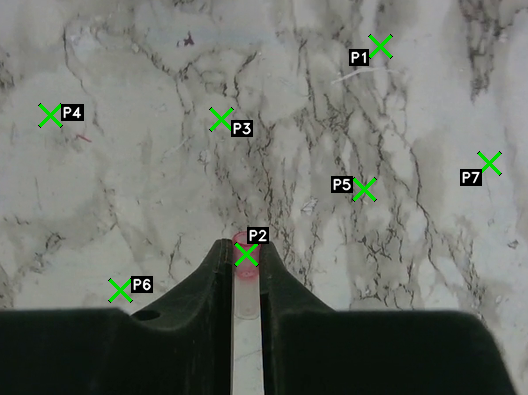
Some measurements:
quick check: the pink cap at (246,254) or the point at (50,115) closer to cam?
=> The pink cap at (246,254).
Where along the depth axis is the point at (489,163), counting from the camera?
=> 21.9 cm.
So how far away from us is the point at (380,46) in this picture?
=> 19.6 cm.
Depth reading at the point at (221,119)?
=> 19.5 cm.
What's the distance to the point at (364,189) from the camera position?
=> 21.3 cm.
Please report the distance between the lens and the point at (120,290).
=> 21.0 cm.
